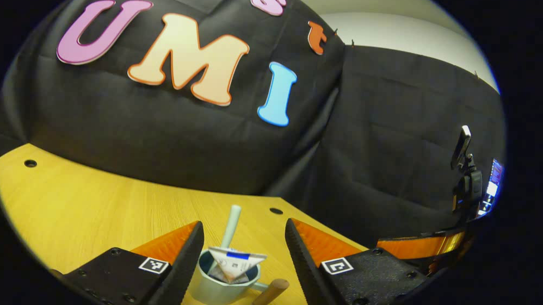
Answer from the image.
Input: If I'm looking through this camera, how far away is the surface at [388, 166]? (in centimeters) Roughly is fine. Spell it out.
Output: seventy centimetres
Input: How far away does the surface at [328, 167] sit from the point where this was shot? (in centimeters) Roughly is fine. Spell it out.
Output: eighty-nine centimetres
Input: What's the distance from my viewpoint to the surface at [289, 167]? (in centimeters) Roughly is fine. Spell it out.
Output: eighty-five centimetres
